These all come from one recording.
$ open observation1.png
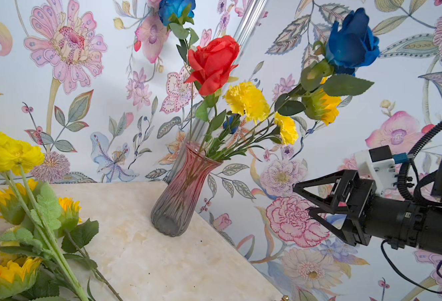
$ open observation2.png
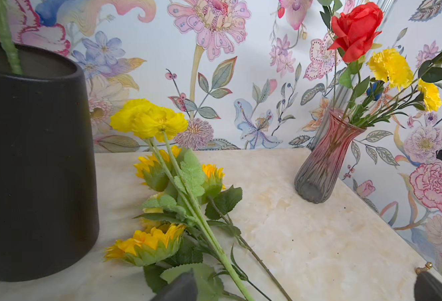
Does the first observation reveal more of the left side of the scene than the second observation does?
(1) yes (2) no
2
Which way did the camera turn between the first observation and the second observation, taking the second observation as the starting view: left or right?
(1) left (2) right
2
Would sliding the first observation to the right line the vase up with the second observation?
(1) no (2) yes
2
